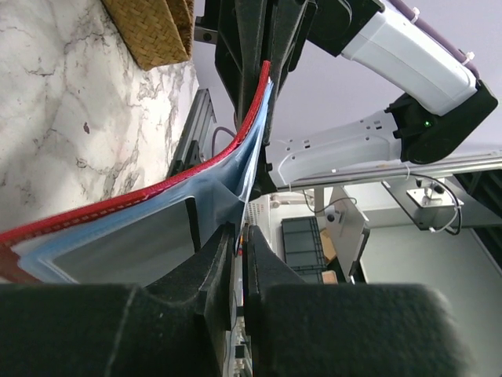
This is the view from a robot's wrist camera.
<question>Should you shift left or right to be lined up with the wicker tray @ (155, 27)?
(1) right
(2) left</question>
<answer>(2) left</answer>
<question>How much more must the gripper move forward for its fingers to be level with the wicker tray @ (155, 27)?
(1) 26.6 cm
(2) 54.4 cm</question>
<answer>(1) 26.6 cm</answer>
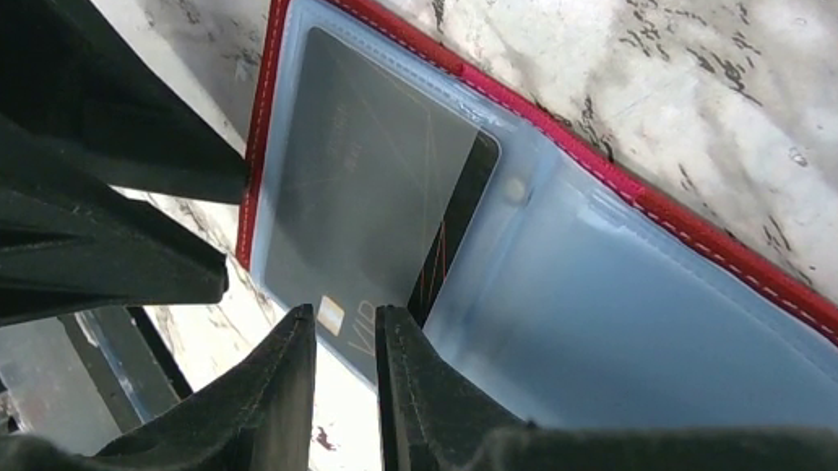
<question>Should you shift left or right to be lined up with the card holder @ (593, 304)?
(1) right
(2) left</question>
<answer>(1) right</answer>
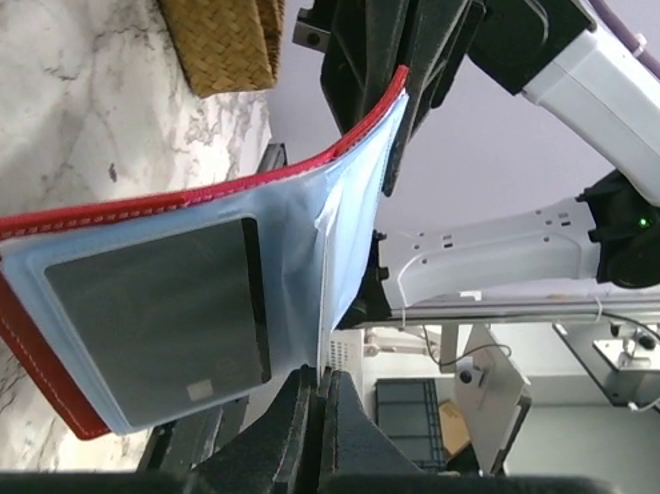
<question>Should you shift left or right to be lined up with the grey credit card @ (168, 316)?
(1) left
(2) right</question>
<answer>(1) left</answer>
